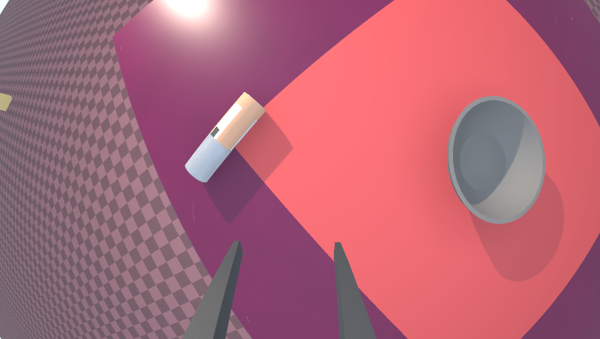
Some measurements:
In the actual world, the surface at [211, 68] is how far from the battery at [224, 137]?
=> approximately 7.2 cm
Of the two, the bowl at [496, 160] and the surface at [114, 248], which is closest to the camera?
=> the bowl at [496, 160]
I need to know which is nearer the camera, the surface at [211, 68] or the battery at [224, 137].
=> the battery at [224, 137]
